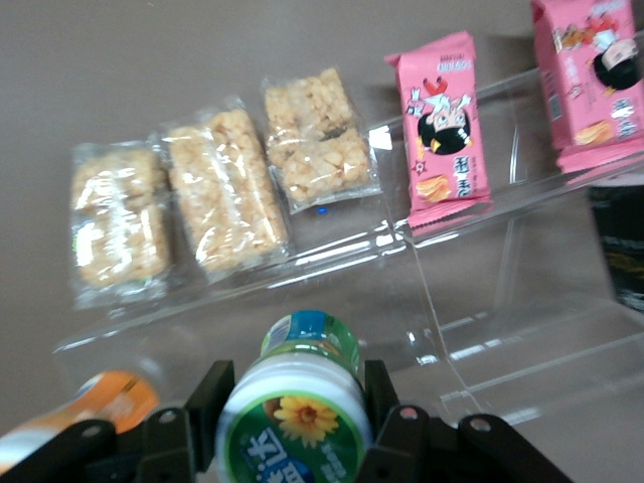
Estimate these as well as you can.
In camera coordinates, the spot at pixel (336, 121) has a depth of 0.281 meters.
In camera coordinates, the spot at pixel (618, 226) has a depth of 0.202 meters.
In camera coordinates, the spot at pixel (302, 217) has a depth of 0.317 meters.
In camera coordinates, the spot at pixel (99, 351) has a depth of 0.333 meters.
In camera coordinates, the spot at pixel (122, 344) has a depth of 0.332 meters.
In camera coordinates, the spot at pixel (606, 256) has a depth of 0.219 meters.
